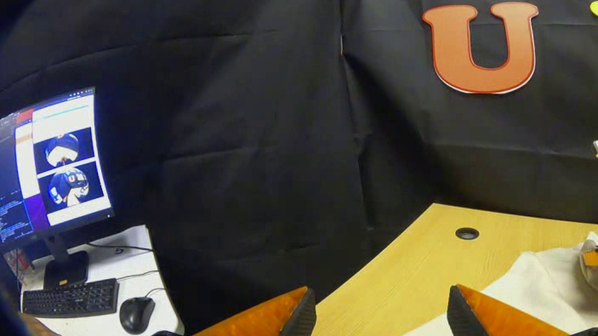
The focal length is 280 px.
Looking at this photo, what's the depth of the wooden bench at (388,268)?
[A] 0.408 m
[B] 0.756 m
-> A
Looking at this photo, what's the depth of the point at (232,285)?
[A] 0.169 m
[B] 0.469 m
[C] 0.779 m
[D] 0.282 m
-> C
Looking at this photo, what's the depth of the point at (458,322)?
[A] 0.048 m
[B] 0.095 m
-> B
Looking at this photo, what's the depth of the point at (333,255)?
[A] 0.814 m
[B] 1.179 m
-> A
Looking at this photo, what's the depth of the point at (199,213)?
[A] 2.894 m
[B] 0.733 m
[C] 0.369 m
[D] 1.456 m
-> B
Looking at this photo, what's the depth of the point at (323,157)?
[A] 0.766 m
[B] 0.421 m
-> A
